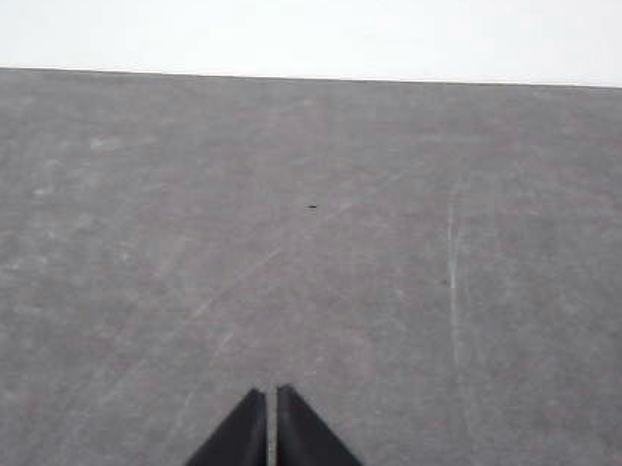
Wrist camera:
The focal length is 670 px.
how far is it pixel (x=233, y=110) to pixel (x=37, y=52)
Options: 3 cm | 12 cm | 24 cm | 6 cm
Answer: 24 cm
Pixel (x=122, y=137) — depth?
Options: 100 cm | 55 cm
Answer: 55 cm
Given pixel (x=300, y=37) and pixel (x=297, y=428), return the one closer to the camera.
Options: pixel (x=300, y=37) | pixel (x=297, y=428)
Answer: pixel (x=297, y=428)
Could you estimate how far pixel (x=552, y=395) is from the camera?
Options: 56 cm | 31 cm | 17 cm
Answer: 31 cm
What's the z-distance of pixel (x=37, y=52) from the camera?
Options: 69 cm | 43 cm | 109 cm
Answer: 69 cm
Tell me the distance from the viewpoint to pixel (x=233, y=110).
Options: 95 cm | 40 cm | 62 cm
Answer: 62 cm
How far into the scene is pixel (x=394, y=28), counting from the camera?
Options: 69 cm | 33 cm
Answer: 69 cm
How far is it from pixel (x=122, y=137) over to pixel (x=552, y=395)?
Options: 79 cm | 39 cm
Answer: 39 cm
